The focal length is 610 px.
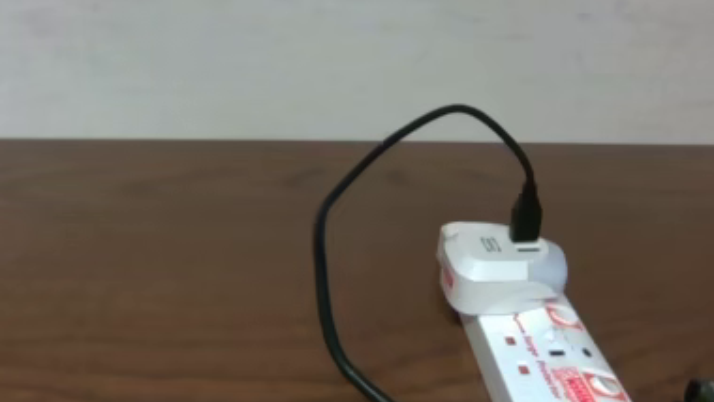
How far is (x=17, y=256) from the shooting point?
0.413 meters

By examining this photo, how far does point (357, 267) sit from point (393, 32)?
255 millimetres

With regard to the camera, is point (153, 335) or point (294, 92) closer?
point (153, 335)

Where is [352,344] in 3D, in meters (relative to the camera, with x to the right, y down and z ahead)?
(-0.003, 0.085, 0.356)

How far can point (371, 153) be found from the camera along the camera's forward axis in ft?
1.921

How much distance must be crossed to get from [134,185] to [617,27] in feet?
1.524

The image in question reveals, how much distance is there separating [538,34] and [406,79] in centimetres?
13.0

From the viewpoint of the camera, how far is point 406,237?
465 millimetres

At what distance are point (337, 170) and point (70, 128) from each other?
26.5 cm

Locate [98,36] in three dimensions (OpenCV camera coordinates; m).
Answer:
(-0.234, -0.149, 0.554)

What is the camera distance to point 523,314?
0.348 metres

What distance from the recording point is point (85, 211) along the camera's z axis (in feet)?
1.547

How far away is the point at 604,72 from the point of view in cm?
60.5

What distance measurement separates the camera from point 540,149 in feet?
2.052

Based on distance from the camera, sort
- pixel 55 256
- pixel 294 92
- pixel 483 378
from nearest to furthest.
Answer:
pixel 483 378 < pixel 55 256 < pixel 294 92

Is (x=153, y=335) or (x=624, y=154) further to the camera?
(x=624, y=154)

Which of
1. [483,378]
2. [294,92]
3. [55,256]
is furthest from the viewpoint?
[294,92]

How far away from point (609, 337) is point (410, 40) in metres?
0.329

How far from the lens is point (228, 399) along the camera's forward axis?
31.4 centimetres

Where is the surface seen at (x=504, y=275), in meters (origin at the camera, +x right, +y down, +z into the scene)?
(0.081, 0.041, 0.337)

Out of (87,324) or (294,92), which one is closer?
(87,324)

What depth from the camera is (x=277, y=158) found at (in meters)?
0.573

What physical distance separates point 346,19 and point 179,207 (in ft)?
0.760
